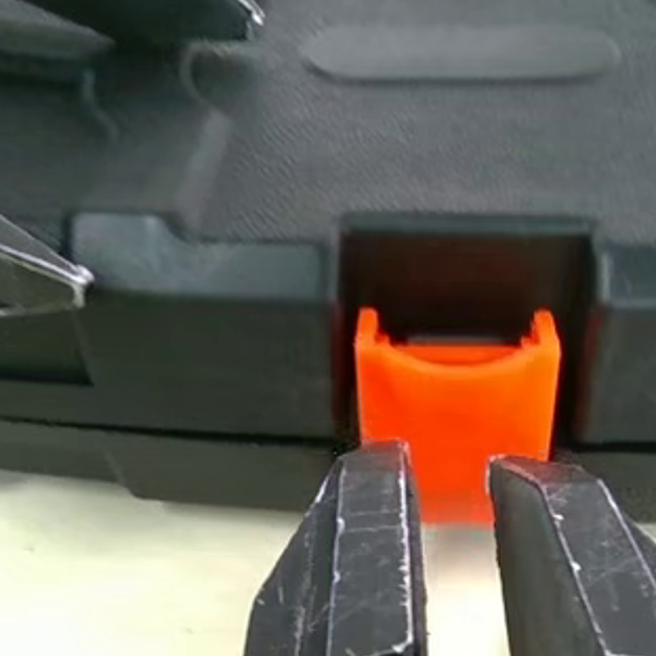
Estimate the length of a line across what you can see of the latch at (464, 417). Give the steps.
True span ≈ 2.8 cm
Edge pixels: (357, 416), (553, 418)
Span in pixels = √((553 - 357)² + (418 - 416)²) = 196 px
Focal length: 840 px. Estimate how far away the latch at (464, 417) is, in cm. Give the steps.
Depth = focal length × true span / span in pixels = 840 × 2.8 / 196 = 12.0 cm
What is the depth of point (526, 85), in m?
0.143
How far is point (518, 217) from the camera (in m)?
0.117
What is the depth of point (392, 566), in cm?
7.1
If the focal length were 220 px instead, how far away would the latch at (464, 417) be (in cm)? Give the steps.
Depth = focal length × true span / span in pixels = 220 × 2.8 / 196 = 3.1 cm
